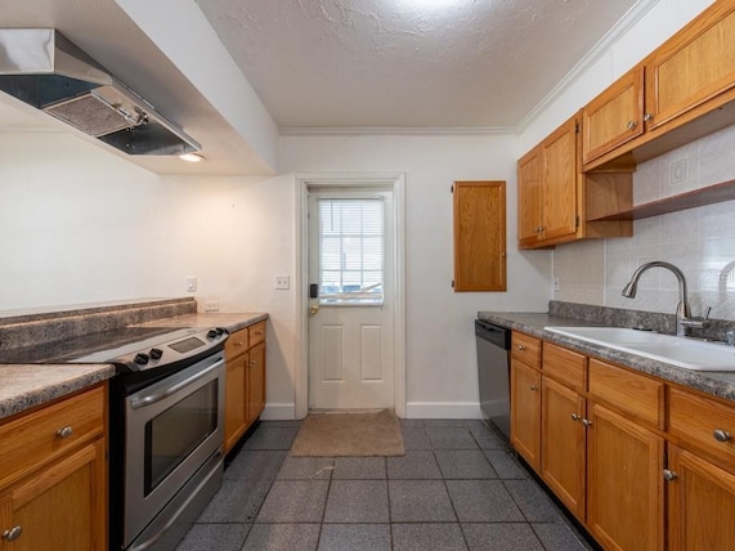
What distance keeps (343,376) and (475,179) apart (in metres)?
2.05

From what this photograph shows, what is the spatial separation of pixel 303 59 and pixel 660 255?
7.31ft

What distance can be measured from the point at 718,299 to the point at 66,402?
2.45m

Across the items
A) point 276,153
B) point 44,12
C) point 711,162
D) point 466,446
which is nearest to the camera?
point 44,12

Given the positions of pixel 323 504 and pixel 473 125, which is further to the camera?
pixel 473 125

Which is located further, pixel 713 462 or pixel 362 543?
pixel 362 543

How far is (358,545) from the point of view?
4.91 ft

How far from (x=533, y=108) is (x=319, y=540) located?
9.86ft

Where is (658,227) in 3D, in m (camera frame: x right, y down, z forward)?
(1.53, -0.25, 1.74)

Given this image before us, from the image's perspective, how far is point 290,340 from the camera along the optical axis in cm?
278

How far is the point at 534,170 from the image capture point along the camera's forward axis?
2.42 m

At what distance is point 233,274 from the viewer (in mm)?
2798

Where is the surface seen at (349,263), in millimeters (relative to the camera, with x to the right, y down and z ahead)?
(-157, -110, 2987)

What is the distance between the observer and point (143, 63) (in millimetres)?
1362

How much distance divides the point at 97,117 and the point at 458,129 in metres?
2.39

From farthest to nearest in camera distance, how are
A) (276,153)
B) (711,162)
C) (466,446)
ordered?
(276,153) > (466,446) > (711,162)

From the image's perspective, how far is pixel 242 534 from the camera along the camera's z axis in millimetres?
1563

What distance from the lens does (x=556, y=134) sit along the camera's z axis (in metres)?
2.11

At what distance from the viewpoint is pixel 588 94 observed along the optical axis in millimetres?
1954

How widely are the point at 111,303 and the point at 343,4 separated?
2.13m

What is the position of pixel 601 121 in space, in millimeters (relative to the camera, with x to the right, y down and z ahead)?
(1222, -802, 1724)

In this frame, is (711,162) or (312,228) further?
(312,228)

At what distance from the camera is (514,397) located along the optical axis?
2120 mm
